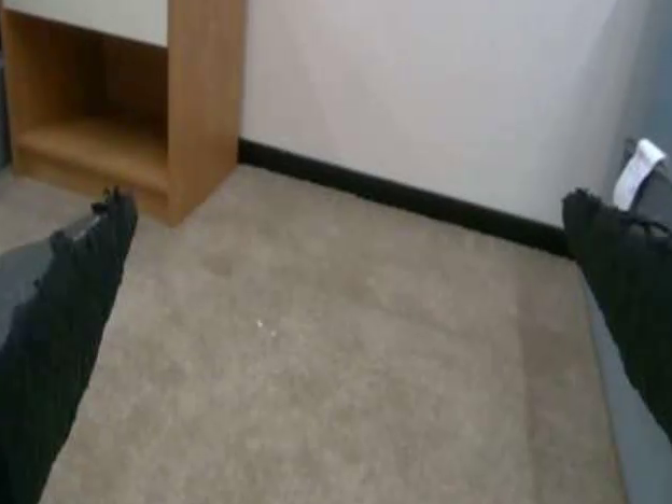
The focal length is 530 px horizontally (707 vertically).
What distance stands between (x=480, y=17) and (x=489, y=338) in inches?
19.69

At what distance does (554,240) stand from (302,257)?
564 millimetres

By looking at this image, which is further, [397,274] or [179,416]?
[397,274]

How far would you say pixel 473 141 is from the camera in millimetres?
1161

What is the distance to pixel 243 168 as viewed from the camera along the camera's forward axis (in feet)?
4.230

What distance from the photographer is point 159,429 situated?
2.225 feet

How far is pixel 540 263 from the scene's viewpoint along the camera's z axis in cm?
115.1

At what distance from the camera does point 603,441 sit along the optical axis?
0.788 m

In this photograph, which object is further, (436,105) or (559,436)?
(436,105)

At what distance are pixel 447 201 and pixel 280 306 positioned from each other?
1.606 ft

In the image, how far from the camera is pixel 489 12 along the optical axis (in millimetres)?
1077

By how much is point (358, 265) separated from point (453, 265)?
0.204m

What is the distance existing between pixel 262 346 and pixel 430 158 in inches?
22.11

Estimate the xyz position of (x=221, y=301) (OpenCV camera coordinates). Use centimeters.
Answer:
(-19.6, 6.2, 89.1)

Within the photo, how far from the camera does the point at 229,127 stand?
3.989 feet

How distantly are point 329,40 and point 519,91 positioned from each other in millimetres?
418

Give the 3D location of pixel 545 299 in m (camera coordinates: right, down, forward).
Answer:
(0.404, 0.068, 1.048)

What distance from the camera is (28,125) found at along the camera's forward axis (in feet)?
3.598

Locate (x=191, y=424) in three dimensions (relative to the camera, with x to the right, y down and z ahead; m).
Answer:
(-0.191, 0.170, 0.692)

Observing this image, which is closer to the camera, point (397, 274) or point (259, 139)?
point (397, 274)

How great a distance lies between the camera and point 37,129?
1.120m

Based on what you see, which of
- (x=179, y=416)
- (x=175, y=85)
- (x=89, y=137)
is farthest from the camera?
(x=89, y=137)

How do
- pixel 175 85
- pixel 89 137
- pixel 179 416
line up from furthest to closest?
1. pixel 89 137
2. pixel 175 85
3. pixel 179 416
